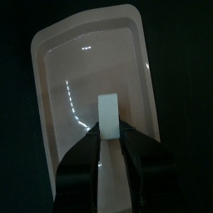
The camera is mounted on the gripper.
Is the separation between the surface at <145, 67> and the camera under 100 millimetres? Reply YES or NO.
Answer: NO
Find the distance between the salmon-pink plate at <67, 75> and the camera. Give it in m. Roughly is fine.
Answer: 0.18
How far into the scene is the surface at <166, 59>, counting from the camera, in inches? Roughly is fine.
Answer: 7
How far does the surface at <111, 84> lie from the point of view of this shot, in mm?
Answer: 174
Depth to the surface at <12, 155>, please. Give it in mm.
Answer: 187
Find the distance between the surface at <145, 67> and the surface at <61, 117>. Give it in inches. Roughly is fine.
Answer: 5
